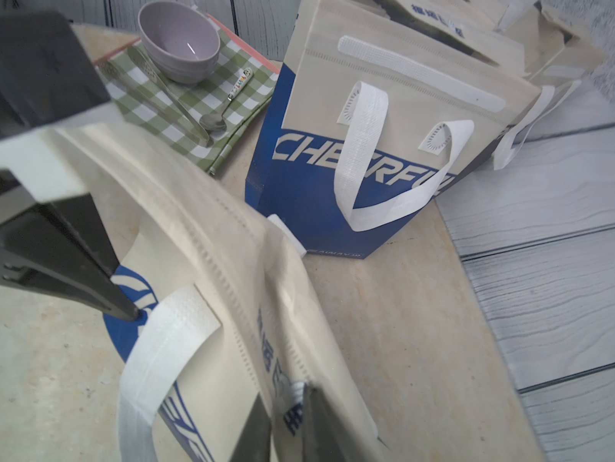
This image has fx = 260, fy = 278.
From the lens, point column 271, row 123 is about 25 cm away.
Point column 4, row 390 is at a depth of 21 cm.
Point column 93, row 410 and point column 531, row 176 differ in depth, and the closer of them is point column 93, row 410.
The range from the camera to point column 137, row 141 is 8 cm.
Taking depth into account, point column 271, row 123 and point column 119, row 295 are 18 cm apart.
